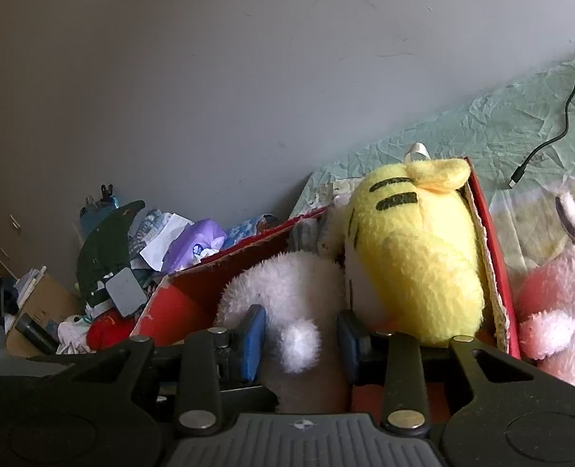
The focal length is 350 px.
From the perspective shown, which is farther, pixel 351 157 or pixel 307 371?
pixel 351 157

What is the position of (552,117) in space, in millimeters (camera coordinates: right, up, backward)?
(337, 149, -343)

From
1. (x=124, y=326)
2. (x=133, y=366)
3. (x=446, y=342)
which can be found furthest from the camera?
(x=124, y=326)

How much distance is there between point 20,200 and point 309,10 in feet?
4.506

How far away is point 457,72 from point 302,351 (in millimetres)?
555

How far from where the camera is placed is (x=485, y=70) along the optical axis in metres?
0.471

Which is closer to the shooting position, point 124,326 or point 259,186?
point 124,326

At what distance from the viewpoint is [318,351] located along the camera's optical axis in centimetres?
11.9

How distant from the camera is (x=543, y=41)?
396 millimetres

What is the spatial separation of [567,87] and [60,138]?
1.189m

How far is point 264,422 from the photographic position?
0.056 metres

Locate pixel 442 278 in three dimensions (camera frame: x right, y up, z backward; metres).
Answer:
(0.048, -0.014, -0.102)

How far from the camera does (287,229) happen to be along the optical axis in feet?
0.841

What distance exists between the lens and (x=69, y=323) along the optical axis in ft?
2.380

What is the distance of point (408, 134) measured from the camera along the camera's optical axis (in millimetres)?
565

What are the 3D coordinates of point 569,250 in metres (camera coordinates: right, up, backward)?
(0.161, -0.010, -0.155)

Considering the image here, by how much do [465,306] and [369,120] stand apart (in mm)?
558

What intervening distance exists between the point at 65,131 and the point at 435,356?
1072 millimetres

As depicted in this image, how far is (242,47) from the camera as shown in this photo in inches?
22.64

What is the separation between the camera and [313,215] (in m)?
0.242

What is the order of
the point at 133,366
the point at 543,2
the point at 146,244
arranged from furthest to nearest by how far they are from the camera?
the point at 146,244
the point at 543,2
the point at 133,366

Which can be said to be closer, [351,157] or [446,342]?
[446,342]

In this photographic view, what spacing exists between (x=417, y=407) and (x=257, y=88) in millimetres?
647
